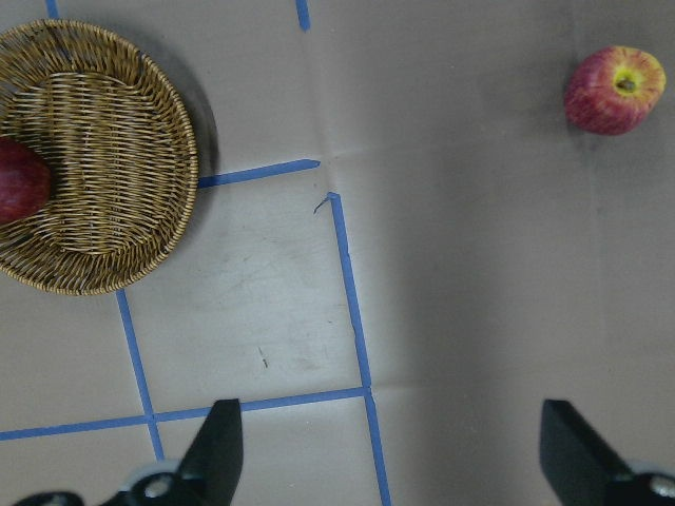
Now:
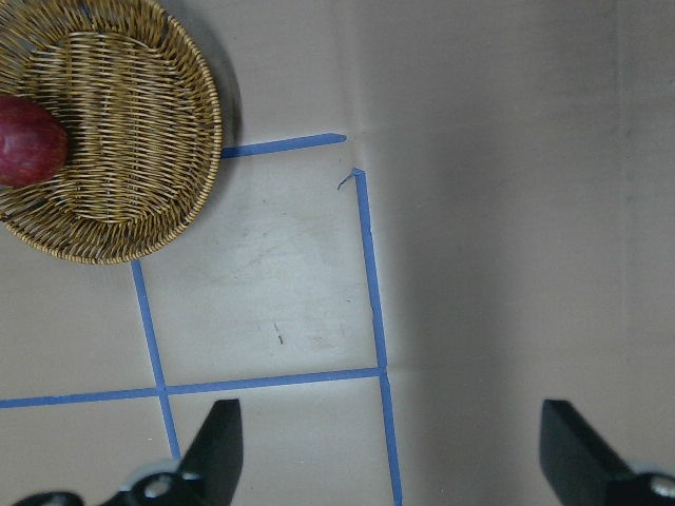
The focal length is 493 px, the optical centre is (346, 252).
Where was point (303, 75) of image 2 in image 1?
[275, 105]
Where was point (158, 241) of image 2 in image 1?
[140, 271]
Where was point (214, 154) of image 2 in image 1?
[191, 184]
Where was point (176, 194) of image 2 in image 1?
[157, 224]
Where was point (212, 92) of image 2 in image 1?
[187, 125]
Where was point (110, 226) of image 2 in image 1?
[94, 257]
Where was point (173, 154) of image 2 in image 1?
[153, 185]
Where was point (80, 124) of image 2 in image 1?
[63, 161]
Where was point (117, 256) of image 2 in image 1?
[101, 287]
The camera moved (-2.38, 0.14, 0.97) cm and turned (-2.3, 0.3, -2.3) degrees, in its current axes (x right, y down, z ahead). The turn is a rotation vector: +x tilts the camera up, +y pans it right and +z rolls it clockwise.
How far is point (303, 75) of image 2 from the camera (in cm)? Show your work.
Same point in image 1: (275, 105)
Lens distortion: small
Without the rotation = (275, 105) rotated by (2.3, -0.3, 2.3) degrees = (278, 80)
Shift in x = 278 - 303 = -25 px
Pixels from centre = 278 - 346 = -68 px
Depth = (focal length · move right - pixels from centre · move ahead) / shift = (493 · (-2.38) - (-68) · 0.97) / (-25) = (-1173.34 - (-65.96)) / (-25) = -1107.38 / (-25) = 44.3 cm
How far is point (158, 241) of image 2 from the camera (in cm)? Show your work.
Same point in image 1: (140, 271)
Lens distortion: small
Without the rotation = (140, 271) rotated by (2.3, -0.3, 2.3) degrees = (137, 243)
Shift in x = 137 - 158 = -21 px
Pixels from centre = 137 - 346 = -209 px
Depth = (focal length · move right - pixels from centre · move ahead) / shift = (493 · (-2.38) - (-209) · 0.97) / (-21) = (-1173.34 - (-202.73)) / (-21) = -970.61 / (-21) = 46.2 cm
